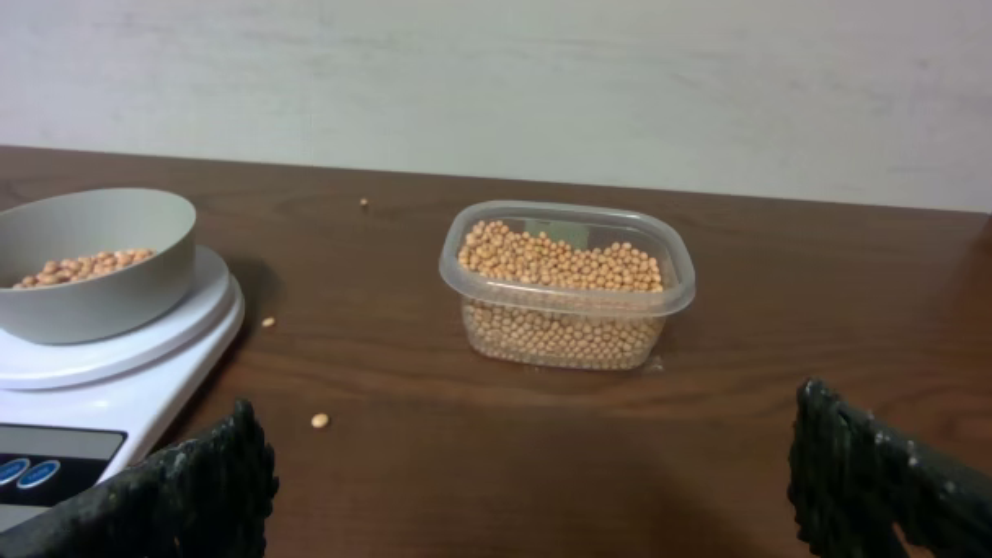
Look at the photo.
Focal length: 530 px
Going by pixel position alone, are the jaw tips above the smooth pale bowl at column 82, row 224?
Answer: No.
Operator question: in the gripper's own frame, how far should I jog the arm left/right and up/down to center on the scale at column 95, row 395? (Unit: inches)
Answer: You'd move 8.8 inches left and 4.3 inches down.
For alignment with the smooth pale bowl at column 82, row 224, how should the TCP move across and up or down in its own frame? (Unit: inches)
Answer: Go 11.1 inches left and 1.9 inches down.
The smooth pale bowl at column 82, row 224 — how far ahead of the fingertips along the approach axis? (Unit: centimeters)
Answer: Looks like 24.4 centimeters.
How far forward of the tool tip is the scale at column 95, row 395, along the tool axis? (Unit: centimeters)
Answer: Still 15.0 centimeters.
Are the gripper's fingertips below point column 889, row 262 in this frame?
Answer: Yes.
